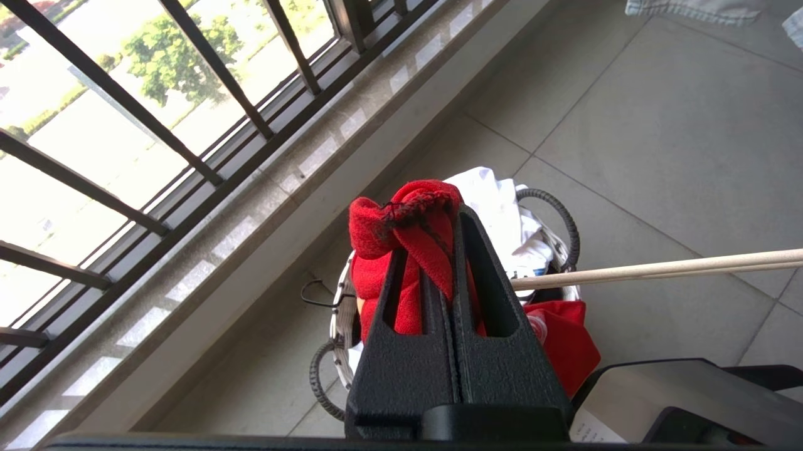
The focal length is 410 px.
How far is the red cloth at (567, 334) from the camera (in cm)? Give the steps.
True size ≈ 10.9 cm
Opposite edges: (551, 301), (588, 374)
Size in pixels = √((588 − 551)² + (374 − 301)²) = 82 px
Depth = focal length × true size / size in pixels = 410 × 10.9 / 82 = 54.5 cm
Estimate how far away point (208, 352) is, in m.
0.90
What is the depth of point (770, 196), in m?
0.92
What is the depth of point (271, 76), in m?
0.73
